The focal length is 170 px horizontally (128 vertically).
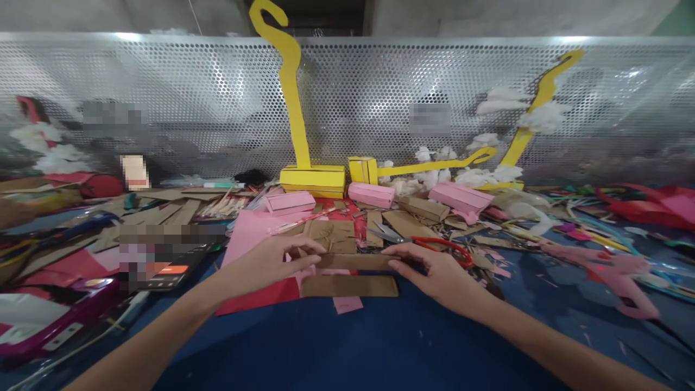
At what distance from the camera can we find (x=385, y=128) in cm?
50.8

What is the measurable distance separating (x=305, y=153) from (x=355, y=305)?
0.446m

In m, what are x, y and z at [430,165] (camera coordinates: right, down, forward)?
(0.273, -0.118, 0.515)

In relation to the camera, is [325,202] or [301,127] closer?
[301,127]

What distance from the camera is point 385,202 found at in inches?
17.68

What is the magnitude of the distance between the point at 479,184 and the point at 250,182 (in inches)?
27.72

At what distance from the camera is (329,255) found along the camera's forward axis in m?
0.296

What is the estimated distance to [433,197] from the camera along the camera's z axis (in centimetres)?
49.3

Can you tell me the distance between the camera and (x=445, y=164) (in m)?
0.514

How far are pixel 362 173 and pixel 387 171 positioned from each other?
0.086m

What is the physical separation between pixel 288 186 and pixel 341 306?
0.394 m

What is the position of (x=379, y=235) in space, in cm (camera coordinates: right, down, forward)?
(8.7, 11.6, 37.3)

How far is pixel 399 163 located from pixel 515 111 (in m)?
0.331

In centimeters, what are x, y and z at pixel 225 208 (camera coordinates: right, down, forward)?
(-29.5, 4.7, 44.2)

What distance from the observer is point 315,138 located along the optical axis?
1.655ft

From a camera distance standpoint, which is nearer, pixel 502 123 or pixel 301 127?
pixel 301 127

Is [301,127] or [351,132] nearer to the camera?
[301,127]

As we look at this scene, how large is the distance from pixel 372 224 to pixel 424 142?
14.61 inches

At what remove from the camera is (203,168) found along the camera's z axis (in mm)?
734

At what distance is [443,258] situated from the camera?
0.232m

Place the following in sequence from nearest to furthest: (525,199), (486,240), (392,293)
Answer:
(392,293), (486,240), (525,199)

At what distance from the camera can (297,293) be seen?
0.262m

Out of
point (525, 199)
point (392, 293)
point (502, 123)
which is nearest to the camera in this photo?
point (392, 293)
